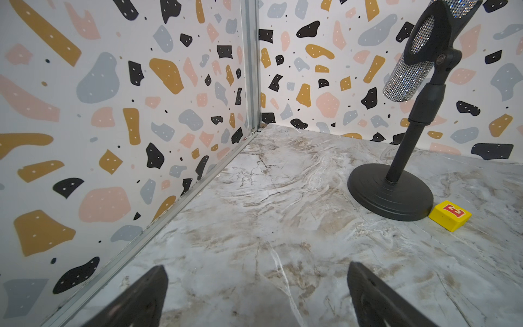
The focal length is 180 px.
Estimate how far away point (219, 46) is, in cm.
38.5
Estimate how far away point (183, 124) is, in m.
0.349
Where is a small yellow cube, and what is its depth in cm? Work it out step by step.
Pixel: (447, 214)
Edges: (442, 226), (456, 205)
Span in pixels = √((456 - 442)² + (226 - 205)²) = 25 px
Physical span ≈ 3.3 cm
Distance = focal length · physical span / span in pixels = 180 · 3.3 / 25 = 23.8 cm
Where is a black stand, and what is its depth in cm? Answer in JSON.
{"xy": [385, 188], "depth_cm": 27.6}
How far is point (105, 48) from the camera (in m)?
0.223
